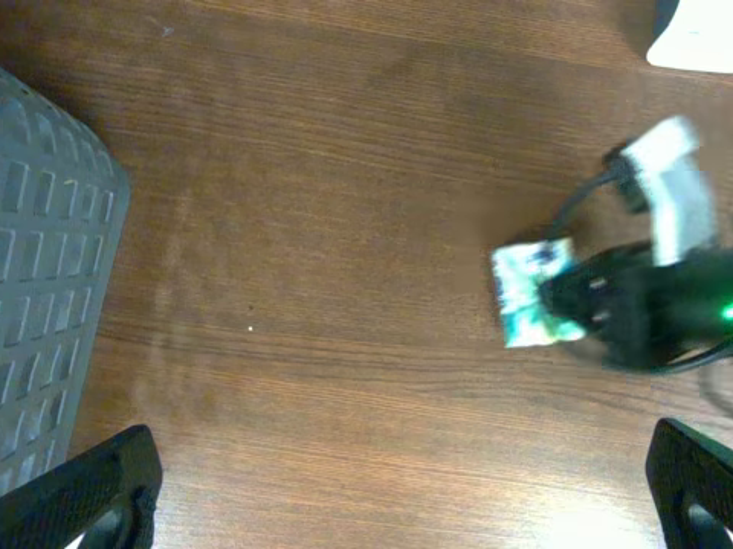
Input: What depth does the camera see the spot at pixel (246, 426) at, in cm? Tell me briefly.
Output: Depth: 39.8 centimetres.
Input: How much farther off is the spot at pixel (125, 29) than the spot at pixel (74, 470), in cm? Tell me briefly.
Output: Something like 32.5 centimetres.
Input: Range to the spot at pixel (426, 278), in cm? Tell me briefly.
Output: Close to 38.8 centimetres.
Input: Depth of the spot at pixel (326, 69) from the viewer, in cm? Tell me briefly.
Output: The camera is 39.3 centimetres from the spot at pixel (326, 69).
